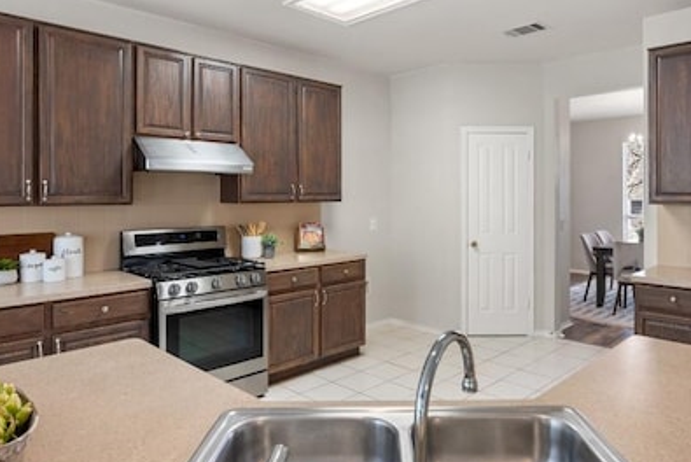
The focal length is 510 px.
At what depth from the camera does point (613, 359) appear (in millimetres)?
1702

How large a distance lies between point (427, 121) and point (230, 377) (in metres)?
3.08

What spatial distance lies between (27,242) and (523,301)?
13.4 feet

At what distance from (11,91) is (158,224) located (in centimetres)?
129

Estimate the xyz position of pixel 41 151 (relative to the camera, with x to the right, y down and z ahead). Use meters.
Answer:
(-1.72, -0.47, 3.04)

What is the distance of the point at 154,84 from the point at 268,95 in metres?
0.89

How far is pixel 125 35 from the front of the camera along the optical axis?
140 inches

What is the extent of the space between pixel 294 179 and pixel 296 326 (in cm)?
117

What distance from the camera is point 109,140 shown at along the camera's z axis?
329 cm

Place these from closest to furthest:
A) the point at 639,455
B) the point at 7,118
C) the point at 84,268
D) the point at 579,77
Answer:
the point at 639,455 < the point at 7,118 < the point at 84,268 < the point at 579,77

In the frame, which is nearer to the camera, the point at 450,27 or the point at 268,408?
the point at 268,408

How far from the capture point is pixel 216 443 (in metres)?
1.24

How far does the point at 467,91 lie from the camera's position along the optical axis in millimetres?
4902

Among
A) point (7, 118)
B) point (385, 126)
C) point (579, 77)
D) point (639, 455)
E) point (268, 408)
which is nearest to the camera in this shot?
point (639, 455)

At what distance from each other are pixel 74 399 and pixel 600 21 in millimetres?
3884

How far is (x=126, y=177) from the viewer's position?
338 cm

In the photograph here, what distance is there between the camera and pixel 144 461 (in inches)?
46.0

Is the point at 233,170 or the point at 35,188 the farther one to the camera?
the point at 233,170

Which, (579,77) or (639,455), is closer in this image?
(639,455)

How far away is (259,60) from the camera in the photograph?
14.1 feet

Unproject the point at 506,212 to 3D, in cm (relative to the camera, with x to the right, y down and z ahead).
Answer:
(159, -19, 495)

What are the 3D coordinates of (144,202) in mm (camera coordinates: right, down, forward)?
(-1429, -224, 3808)

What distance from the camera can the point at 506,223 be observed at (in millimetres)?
4947
